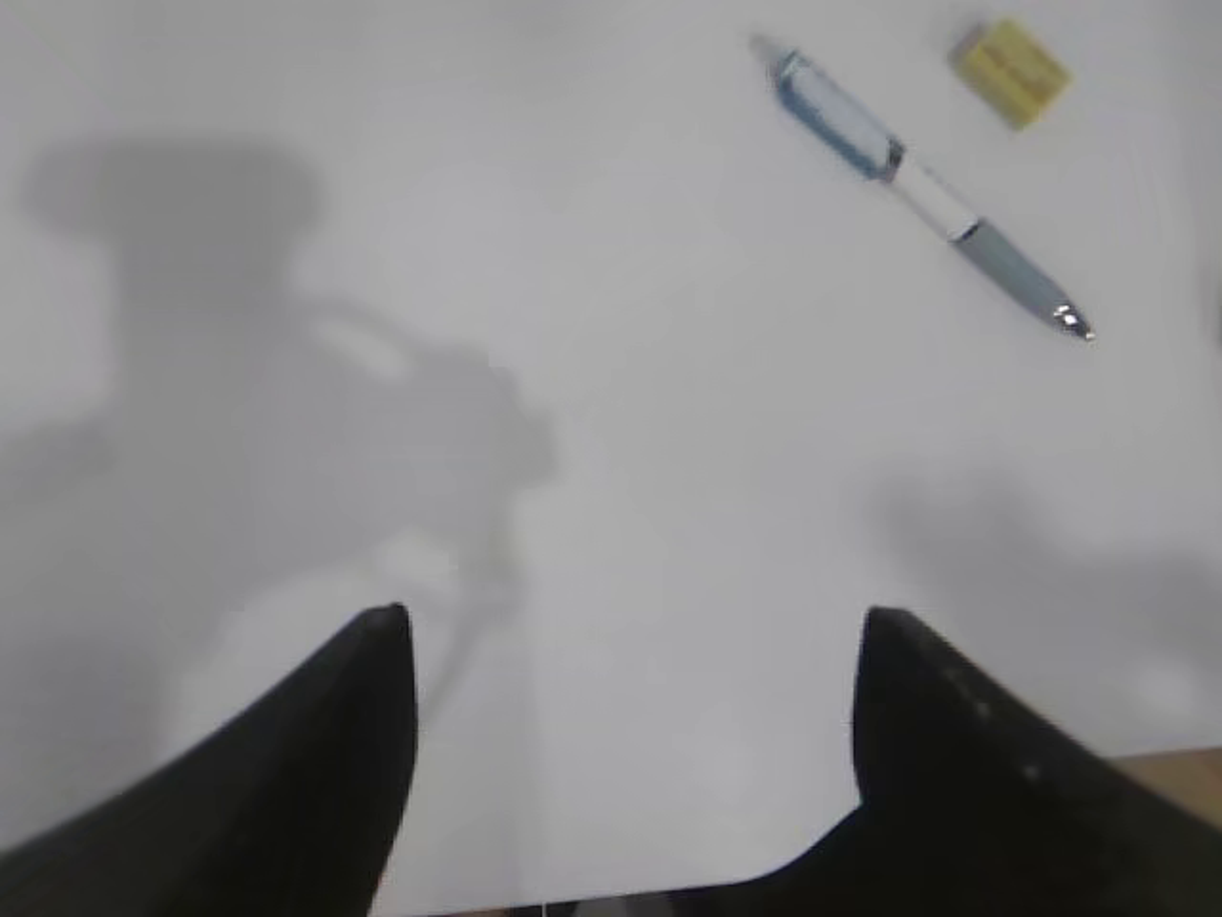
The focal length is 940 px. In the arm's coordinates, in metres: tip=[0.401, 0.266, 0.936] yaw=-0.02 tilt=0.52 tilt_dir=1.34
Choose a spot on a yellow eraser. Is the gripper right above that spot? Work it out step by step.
Yellow eraser: pixel (1003, 62)
Spot straight below the gripper: (553, 603)
Error right in the picture ≈ 0.145 m
Error up in the picture ≈ 0.179 m
Picture right, in the arm's axes = (cos(yaw), sin(yaw)) = (cos(-0.02), sin(-0.02)) = (1.000, -0.020)
Picture up, in the arm's axes = (-sin(yaw), cos(yaw)) = (0.020, 1.000)
Move = error right × picture right + error up × picture up = 0.145 × (1.000, -0.020) + 0.179 × (0.020, 1.000) = (0.149, 0.176) m
New position = tip + move = (0.401, 0.266) + (0.149, 0.176) = (0.550, 0.442) m
Length of the move = √(0.149² + 0.176²) = 0.231 m
Lined up (within 0.02 m)? 0.231 ≥ 0.02, so no
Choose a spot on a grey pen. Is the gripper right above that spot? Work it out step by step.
Grey pen: pixel (808, 90)
Spot straight below the gripper: (553, 603)
Error right in the picture ≈ 0.080 m
Error up in the picture ≈ 0.166 m
Picture right, in the arm's axes = (cos(yaw), sin(yaw)) = (cos(-0.02), sin(-0.02)) = (1.000, -0.020)
Picture up, in the arm's axes = (-sin(yaw), cos(yaw)) = (0.020, 1.000)
Move = error right × picture right + error up × picture up = 0.080 × (1.000, -0.020) + 0.166 × (0.020, 1.000) = (0.083, 0.164) m
New position = tip + move = (0.401, 0.266) + (0.083, 0.164) = (0.484, 0.430) m
Length of the move = √(0.083² + 0.164²) = 0.184 m
Lined up (within 0.02 m)? 0.184 ≥ 0.02, so no
